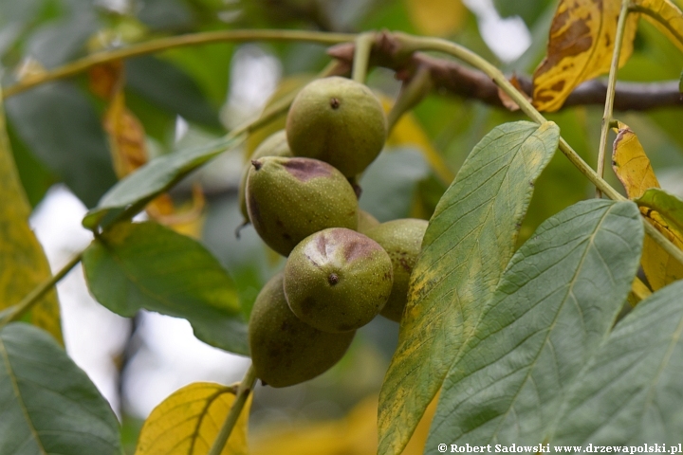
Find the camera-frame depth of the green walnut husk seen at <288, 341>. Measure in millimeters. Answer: 462 millimeters
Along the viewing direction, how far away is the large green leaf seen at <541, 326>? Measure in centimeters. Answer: 37.8 centimeters
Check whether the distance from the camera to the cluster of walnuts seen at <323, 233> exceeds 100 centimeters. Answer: Nope
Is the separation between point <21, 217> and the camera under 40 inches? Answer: Yep
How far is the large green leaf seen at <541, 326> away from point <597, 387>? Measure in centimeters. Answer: 3.1 centimeters
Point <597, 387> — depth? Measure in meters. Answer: 0.356 meters
